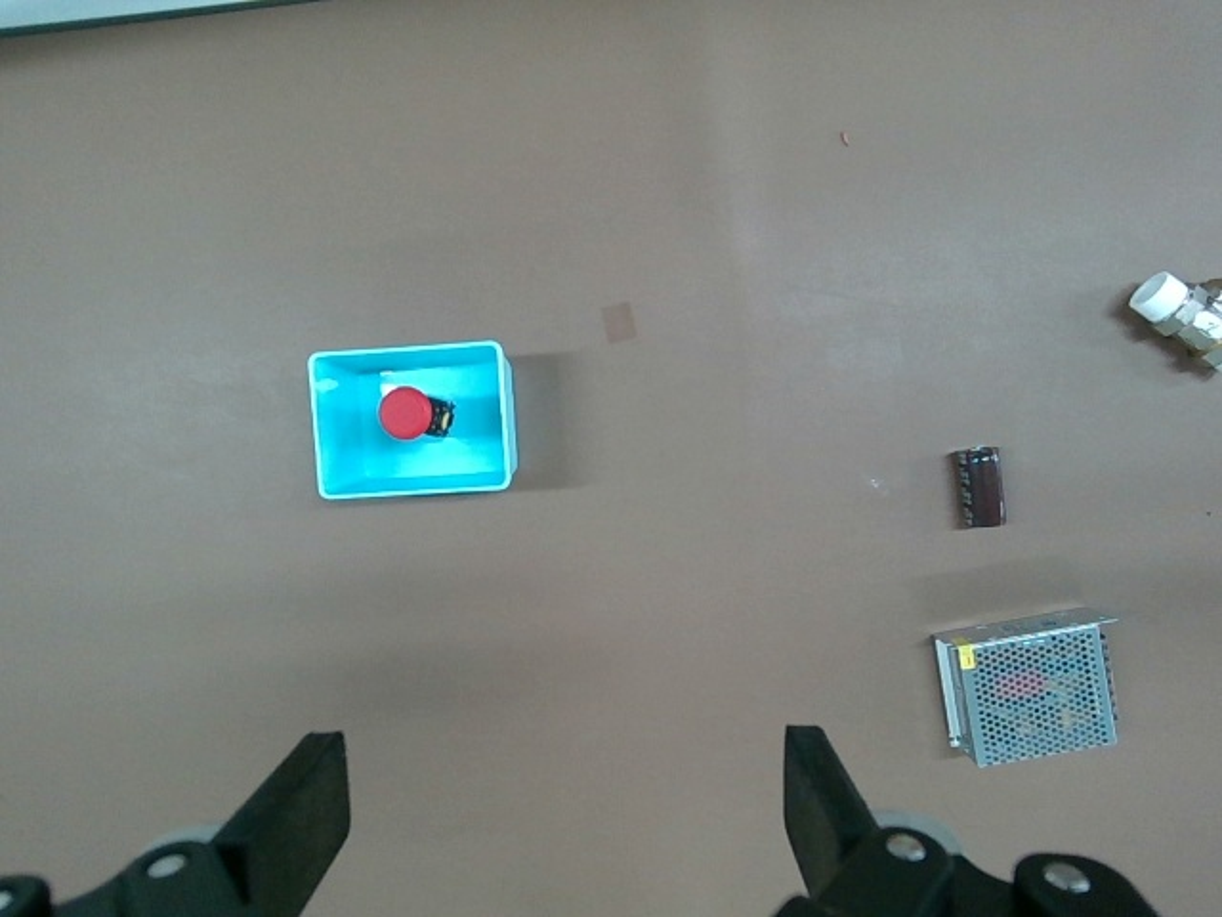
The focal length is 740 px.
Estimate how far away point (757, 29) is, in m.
0.580
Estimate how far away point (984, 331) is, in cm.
58.8
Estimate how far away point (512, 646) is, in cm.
61.7
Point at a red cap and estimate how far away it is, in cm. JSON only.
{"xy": [405, 411], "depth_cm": 53.1}
